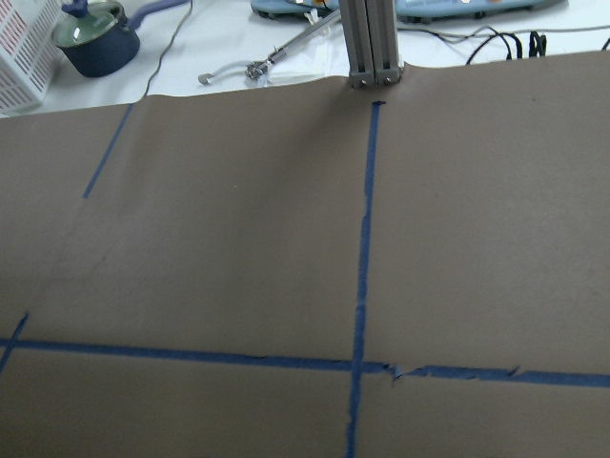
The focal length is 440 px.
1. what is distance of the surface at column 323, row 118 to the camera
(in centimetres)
58.3 centimeters
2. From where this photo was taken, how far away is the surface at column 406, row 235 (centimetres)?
45.5 centimeters
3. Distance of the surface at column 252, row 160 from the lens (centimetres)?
57.0 centimeters
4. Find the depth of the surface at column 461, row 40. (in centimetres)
75.9 centimeters
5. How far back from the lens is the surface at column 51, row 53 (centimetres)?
101.6 centimeters
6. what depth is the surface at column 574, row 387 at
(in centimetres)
34.3 centimeters
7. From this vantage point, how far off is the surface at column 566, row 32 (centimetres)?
71.0 centimeters
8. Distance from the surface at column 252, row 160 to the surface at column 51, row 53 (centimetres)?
75.3 centimeters
